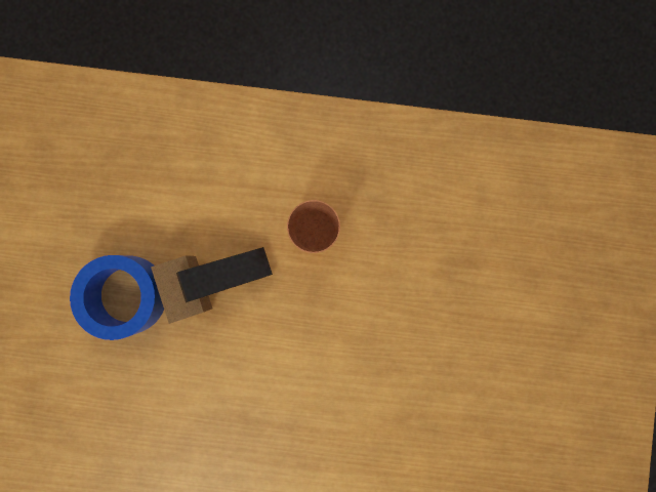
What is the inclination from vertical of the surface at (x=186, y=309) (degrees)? 90
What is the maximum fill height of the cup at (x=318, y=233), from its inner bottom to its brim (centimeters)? 6.4
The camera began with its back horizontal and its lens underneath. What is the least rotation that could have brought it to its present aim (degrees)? 2
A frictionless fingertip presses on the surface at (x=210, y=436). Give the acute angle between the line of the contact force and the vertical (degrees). 0
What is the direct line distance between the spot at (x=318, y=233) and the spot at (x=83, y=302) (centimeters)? 32.5
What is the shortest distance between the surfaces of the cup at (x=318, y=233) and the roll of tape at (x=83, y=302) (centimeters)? 19.1
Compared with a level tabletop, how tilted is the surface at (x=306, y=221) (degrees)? 0
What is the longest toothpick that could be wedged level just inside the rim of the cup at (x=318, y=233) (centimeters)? 6.5
